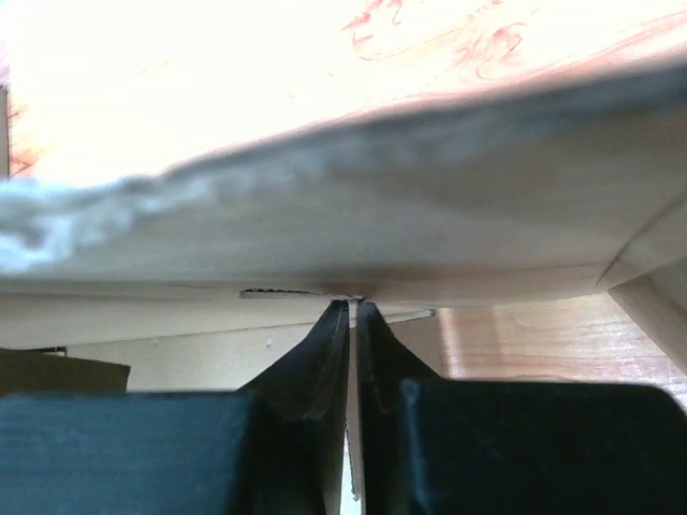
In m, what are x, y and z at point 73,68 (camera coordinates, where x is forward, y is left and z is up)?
(0.316, 0.185, 0.130)

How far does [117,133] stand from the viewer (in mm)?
292

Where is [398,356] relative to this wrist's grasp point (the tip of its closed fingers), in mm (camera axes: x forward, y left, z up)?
(-54, -14, -3)

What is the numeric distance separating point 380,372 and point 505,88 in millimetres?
145

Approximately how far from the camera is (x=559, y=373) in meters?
0.170

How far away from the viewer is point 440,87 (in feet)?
0.642

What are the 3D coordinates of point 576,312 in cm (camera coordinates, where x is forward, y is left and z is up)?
(16.8, -8.7, -2.0)

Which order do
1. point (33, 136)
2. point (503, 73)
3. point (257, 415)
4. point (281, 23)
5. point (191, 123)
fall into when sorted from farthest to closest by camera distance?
point (33, 136) → point (191, 123) → point (281, 23) → point (503, 73) → point (257, 415)

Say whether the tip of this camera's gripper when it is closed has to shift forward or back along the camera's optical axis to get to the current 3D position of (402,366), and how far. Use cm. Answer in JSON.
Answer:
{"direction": "back", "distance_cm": 6.0}

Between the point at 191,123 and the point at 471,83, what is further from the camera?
the point at 191,123

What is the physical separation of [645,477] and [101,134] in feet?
1.098

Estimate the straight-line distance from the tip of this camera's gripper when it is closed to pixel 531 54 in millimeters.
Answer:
128

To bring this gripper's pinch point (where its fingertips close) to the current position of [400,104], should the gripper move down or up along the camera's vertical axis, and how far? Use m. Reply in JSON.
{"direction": "up", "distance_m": 0.085}

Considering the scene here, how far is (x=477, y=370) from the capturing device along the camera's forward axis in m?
0.184

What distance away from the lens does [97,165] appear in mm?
299

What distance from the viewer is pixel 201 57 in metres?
0.261

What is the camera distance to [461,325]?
0.188m

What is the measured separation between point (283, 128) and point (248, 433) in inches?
8.36

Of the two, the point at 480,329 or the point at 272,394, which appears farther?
the point at 480,329

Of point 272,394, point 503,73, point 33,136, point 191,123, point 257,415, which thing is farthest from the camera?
point 33,136

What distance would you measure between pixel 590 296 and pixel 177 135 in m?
0.228

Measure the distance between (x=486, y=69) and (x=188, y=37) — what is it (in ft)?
0.577

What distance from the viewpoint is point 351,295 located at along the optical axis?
0.486 ft

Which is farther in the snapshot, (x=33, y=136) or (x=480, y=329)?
(x=33, y=136)

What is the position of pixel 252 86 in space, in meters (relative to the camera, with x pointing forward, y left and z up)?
(0.243, 0.048, 0.090)

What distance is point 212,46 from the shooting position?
0.257 meters

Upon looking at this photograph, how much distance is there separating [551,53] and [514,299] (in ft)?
0.318
